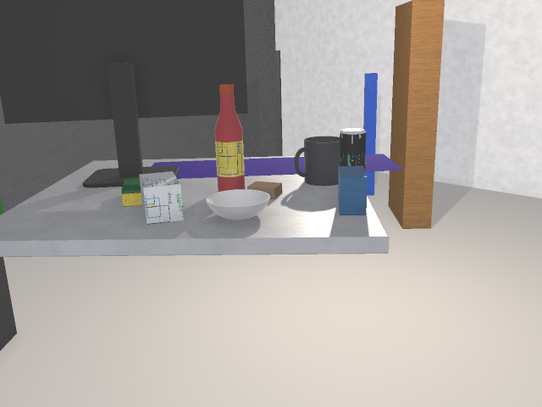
In the real scene, the bowl at [238, 200] and pixel [260, 161] are separated by 44.4 centimetres, point to point.
Of pixel [175, 332] and the box at [268, 187], the one with the larger depth is pixel [175, 332].
As for pixel [115, 181] and the bowl at [238, 200], the farther away is pixel [115, 181].
In camera coordinates, the bottle at [229, 143] has a depth of 111.1 centimetres.
Looking through the camera, the block at [352, 191] is about 97.2 centimetres away.
Going straight from the bottle at [229, 143] to the box at [268, 187] covers 12.4 centimetres.
